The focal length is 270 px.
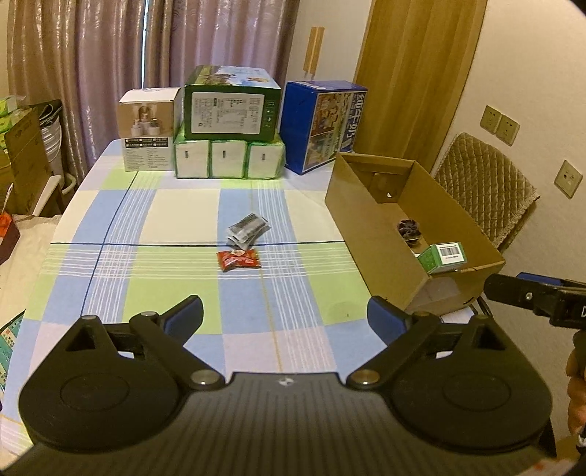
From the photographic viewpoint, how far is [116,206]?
494 millimetres

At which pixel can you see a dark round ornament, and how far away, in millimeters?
[410, 231], 537 millimeters

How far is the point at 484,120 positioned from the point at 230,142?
921 mm

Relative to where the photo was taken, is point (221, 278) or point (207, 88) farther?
point (207, 88)

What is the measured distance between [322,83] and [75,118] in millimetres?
1449

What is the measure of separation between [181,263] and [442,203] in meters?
0.526

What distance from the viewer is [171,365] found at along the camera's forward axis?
63 millimetres

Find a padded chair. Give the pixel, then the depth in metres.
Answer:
(483, 182), 0.765 metres

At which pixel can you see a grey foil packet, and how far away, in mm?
(248, 228), 483 mm

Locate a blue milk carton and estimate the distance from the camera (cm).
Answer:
(322, 124), 64.1 cm

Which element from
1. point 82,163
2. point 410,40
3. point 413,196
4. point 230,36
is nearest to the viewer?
point 413,196

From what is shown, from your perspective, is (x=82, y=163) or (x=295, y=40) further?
(x=82, y=163)

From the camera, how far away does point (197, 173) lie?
0.604 metres

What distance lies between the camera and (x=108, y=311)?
0.328 metres

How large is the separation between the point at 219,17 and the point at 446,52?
110.9cm

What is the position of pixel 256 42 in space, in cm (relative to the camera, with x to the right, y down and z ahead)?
(-16.5, -107.0, 126.4)

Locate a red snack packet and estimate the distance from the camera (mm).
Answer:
[239,259], 438 mm

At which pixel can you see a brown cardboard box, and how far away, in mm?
(370, 234), 436 mm

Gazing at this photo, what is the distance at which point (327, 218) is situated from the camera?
582 millimetres

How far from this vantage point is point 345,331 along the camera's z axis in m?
0.380

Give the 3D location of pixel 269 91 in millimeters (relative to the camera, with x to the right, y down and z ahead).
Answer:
(-35, -293, 515)

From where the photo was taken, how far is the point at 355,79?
744 millimetres

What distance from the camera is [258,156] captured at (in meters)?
0.608
